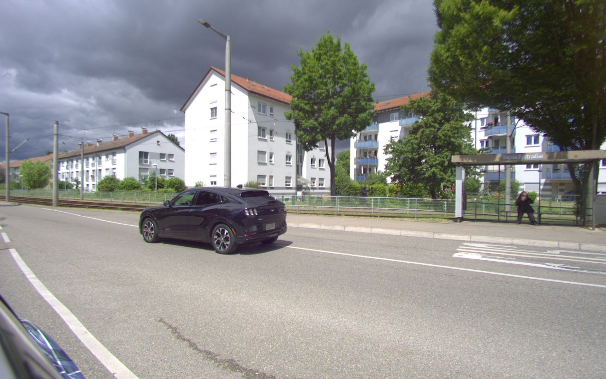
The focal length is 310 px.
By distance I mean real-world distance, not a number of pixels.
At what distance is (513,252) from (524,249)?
3.05ft

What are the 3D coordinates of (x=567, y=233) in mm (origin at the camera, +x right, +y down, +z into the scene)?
(7902, 1288, 9265)

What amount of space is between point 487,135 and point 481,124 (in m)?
1.72

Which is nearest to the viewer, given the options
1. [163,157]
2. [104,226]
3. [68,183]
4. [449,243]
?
[449,243]

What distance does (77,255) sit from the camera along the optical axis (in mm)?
7307

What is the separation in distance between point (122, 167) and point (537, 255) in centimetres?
5798

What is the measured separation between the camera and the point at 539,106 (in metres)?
11.2

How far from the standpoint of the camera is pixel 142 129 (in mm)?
58493

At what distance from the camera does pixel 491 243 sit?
859 cm

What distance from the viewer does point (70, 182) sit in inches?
2816

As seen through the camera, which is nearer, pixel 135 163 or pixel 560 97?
pixel 560 97

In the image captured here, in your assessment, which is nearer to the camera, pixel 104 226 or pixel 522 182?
pixel 104 226

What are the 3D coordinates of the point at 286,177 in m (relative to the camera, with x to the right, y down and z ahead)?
(-1.46, -1.32, 39.55)

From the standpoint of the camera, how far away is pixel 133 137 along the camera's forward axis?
2456 inches

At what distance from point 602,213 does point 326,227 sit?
9.60m

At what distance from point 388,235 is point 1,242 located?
1176 centimetres

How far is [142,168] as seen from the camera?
54450 mm

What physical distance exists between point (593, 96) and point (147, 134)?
202 ft

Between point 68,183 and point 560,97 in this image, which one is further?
point 68,183

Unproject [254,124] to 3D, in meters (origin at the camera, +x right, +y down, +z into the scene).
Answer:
(-4.90, -6.95, 35.32)

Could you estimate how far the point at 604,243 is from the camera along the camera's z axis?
25.2 ft

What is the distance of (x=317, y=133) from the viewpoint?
26549mm

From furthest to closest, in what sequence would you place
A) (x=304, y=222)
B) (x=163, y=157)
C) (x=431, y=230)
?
(x=163, y=157) → (x=431, y=230) → (x=304, y=222)
